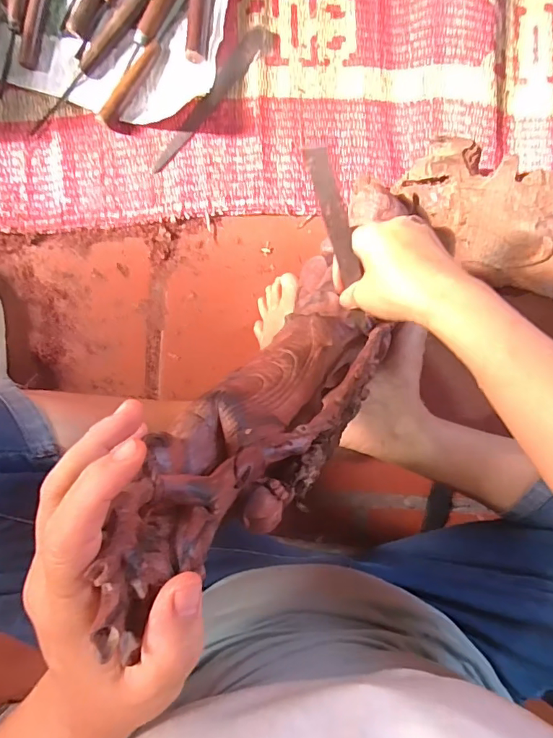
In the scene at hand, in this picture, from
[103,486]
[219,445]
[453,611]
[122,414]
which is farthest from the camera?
[453,611]

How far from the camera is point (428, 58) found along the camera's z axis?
1.713 feet

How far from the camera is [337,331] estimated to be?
0.43 meters

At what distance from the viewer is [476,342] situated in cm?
29.4

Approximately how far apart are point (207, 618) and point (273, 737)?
13.2 cm

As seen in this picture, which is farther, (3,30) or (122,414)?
(3,30)

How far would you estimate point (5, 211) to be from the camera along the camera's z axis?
20.89 inches

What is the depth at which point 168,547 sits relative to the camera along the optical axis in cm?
23.2

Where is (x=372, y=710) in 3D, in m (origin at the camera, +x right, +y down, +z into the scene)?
(0.043, 0.154, 0.211)

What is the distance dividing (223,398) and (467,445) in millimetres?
274

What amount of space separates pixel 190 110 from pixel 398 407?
1.315ft

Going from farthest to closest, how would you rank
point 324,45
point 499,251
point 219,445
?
point 324,45 → point 499,251 → point 219,445

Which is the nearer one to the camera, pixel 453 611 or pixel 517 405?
pixel 517 405

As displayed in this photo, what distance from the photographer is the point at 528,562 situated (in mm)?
415

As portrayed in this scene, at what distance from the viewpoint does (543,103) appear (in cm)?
52.6

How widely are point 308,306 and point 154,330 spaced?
0.21 m

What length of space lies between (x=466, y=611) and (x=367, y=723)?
0.775ft

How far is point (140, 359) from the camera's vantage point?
0.57 m

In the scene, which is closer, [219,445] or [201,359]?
[219,445]

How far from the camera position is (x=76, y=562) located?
175mm

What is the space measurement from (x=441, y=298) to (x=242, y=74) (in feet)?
1.26

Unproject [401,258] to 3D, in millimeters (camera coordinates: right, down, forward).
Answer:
(86, -76, 321)

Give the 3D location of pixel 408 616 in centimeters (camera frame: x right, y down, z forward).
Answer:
(10.2, 19.1, 36.2)
